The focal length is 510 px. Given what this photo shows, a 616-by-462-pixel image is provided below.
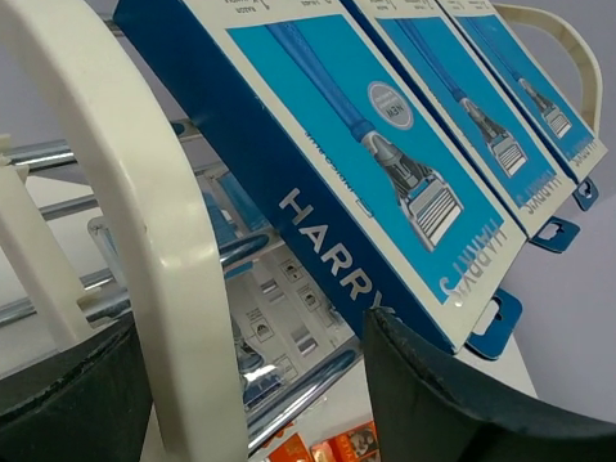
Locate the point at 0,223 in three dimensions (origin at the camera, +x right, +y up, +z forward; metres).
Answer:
(-0.091, 0.002, 0.145)

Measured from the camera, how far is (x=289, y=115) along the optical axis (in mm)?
192

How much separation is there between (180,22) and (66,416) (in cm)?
15.8

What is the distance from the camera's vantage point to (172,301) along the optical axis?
0.323 ft

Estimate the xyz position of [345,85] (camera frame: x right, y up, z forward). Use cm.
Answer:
(1.6, 6.4, 22.8)

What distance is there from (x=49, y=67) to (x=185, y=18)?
0.337 feet

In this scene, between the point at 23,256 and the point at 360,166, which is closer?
the point at 23,256

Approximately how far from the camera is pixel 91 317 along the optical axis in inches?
5.63

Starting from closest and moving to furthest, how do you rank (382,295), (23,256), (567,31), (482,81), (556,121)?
(23,256), (382,295), (482,81), (556,121), (567,31)

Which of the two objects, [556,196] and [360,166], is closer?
[360,166]

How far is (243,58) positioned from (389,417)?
0.140 meters

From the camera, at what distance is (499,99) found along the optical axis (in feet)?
1.113

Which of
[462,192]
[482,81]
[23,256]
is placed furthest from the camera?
[482,81]

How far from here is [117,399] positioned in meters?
0.103

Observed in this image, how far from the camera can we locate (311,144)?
19.1 cm

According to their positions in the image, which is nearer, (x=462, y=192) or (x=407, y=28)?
(x=462, y=192)

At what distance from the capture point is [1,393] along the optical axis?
3.04 inches

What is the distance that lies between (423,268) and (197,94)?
111 millimetres

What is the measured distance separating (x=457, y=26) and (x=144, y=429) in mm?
337

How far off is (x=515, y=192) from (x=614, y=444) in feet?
0.843

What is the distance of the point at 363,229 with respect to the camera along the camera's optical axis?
0.601 feet

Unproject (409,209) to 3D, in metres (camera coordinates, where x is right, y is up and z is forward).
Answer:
(0.041, 0.009, 0.210)

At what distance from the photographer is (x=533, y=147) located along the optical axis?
0.333 m
